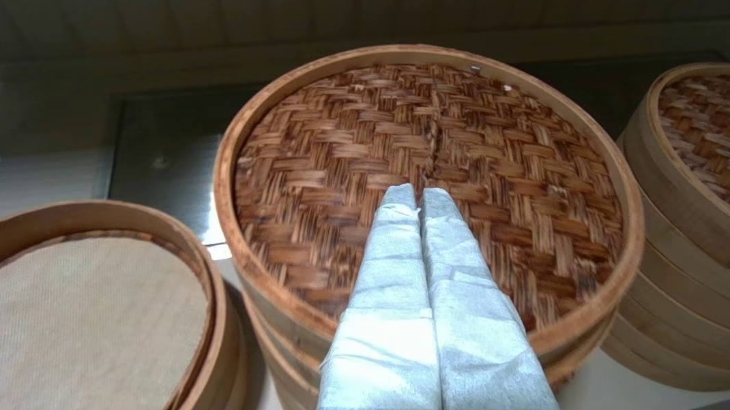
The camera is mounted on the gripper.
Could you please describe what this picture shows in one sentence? A gripper with two pale, wrapped fingers is held over a large round steamer with a brown woven top, with other round steamers to its left and right.
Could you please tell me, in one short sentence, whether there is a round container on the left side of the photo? Yes, there is a round container on the left.
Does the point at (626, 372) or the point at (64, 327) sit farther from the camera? The point at (626, 372).
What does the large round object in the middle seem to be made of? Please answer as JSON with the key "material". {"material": "bamboo"}
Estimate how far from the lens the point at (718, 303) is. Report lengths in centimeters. 35.5 centimetres.
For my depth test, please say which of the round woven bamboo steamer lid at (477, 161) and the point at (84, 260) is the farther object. The point at (84, 260).
